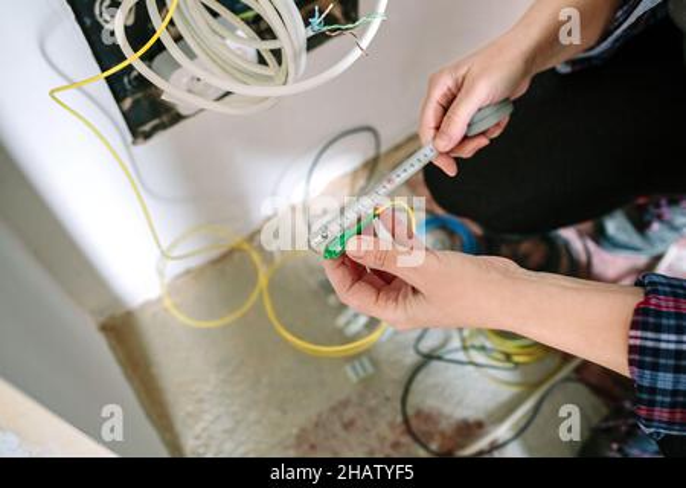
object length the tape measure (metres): 0.21
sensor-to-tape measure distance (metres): 0.75
